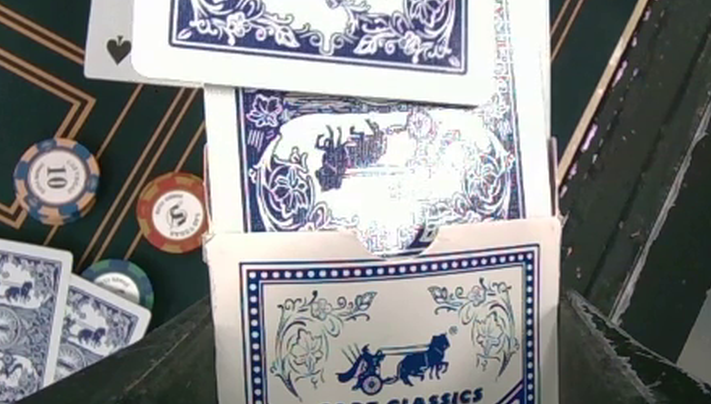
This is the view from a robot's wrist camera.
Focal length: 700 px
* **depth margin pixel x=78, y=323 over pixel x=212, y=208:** 24.7 cm
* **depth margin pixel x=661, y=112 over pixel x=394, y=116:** 28.6 cm
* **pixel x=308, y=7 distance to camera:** 12.2 cm
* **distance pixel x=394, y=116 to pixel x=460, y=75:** 1.4 cm
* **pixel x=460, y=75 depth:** 12.6 cm
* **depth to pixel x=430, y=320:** 12.2 cm
